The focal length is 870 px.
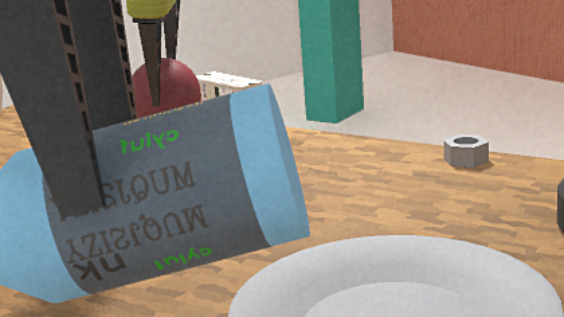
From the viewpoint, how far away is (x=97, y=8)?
1.238ft

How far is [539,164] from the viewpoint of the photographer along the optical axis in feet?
2.69

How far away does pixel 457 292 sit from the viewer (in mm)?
585

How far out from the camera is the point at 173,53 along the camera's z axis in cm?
81.1

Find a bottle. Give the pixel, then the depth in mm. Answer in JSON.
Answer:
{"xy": [149, 215], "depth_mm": 316}

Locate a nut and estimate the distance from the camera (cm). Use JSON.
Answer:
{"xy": [466, 151], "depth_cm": 82.4}

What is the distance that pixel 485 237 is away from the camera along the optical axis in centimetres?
67.6

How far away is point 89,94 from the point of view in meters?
0.38

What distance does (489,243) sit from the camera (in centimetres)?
66.3
